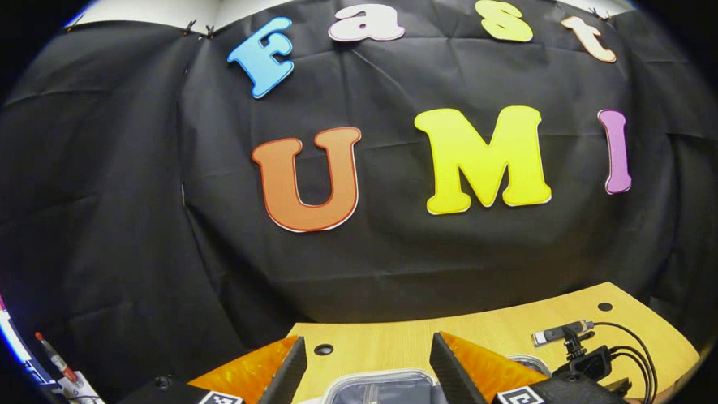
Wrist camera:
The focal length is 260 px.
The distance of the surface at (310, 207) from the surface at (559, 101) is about 77.4 centimeters.
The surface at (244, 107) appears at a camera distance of 66.9 centimeters.
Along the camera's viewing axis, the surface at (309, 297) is 66.5 centimeters out.
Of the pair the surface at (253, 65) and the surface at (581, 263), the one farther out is the surface at (253, 65).
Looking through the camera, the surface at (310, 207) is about 65.3 centimeters away.
